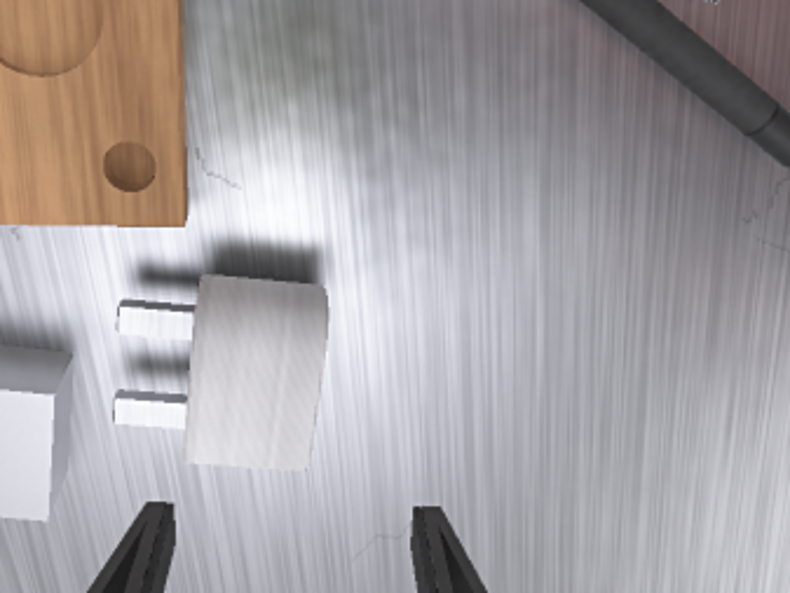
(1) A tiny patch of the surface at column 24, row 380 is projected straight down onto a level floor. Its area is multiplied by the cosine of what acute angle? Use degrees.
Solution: Approximately 89 deg
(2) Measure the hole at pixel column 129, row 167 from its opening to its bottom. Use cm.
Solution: Approximately 0.6 cm
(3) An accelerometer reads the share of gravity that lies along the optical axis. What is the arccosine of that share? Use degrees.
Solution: Approximately 26 deg
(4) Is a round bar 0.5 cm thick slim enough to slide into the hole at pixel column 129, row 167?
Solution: Yes
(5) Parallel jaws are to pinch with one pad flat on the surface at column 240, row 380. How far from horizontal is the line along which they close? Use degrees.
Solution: Approximately 90 deg
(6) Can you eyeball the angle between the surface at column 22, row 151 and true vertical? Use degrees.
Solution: Approximately 90 deg
